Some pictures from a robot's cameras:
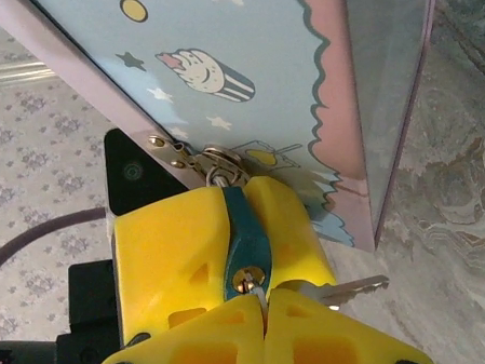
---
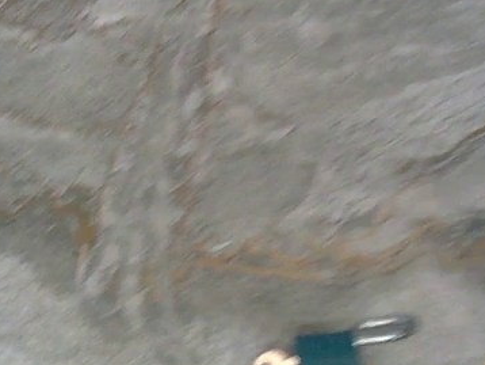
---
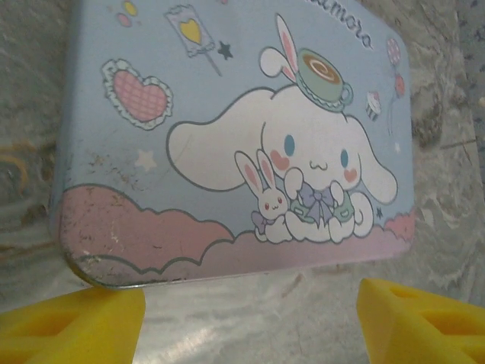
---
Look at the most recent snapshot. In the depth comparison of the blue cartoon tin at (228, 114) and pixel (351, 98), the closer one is the blue cartoon tin at (228, 114).
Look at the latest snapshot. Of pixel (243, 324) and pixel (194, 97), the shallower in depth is pixel (194, 97).
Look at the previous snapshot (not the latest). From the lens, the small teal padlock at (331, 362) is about 0.205 meters away.
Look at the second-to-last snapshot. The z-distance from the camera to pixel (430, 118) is 0.241 meters.
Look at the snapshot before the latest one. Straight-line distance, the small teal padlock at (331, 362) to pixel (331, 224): 0.058 meters.
